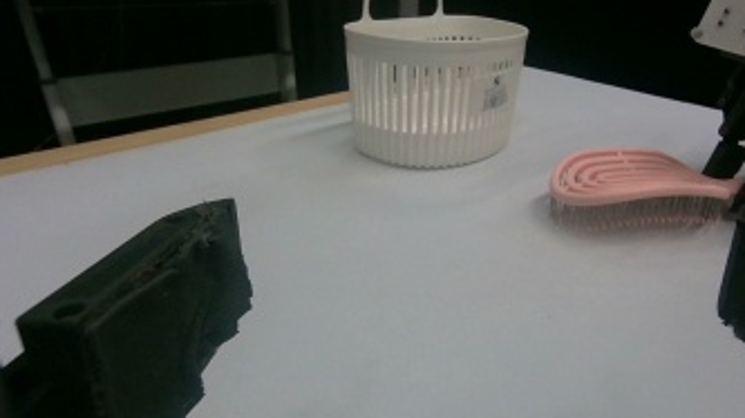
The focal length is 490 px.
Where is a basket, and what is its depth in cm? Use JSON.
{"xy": [435, 65], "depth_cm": 34.7}
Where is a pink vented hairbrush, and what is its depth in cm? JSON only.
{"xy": [618, 188], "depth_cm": 31.3}
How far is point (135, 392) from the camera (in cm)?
6.2
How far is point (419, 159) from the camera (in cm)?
38.4
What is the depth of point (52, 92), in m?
1.385
